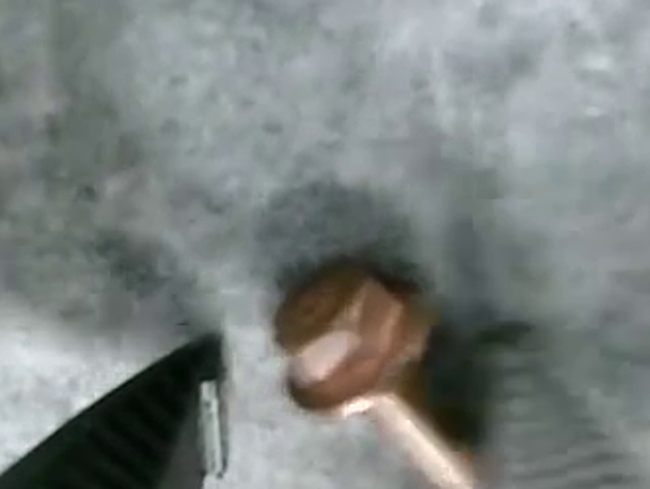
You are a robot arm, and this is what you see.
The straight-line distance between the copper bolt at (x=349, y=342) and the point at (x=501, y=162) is 30mm.
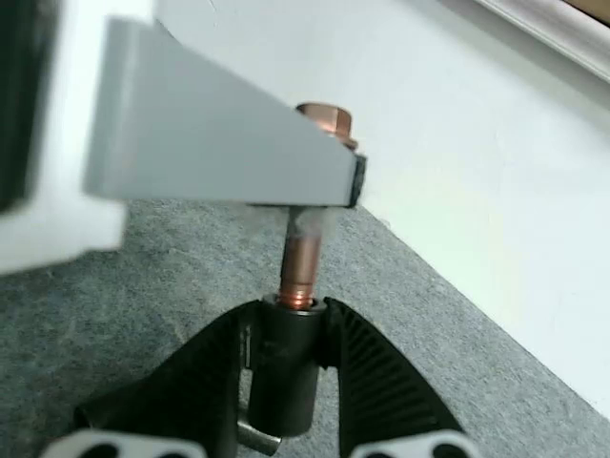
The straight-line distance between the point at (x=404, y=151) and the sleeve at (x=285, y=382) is 383mm.
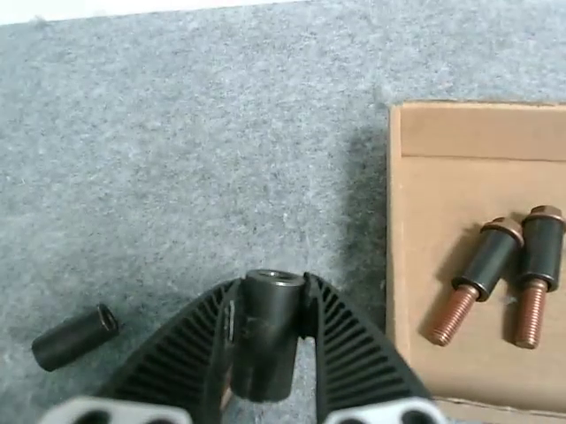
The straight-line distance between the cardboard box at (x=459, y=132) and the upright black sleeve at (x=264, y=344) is 177mm.
